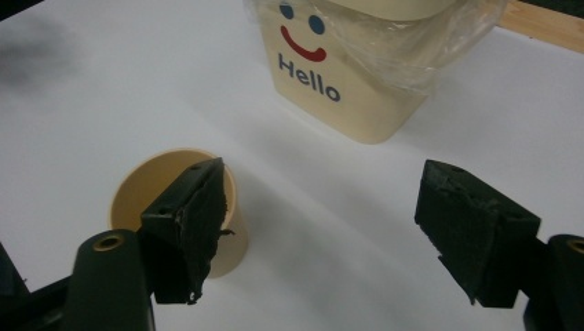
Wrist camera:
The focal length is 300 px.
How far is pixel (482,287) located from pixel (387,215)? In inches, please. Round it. I'd say 7 inches.
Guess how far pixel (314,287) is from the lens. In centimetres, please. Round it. It's roughly 21 centimetres from the lens.
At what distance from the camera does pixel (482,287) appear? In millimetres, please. 71 millimetres.
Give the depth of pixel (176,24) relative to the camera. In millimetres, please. It's 400 millimetres away.
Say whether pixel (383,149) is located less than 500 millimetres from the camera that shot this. yes
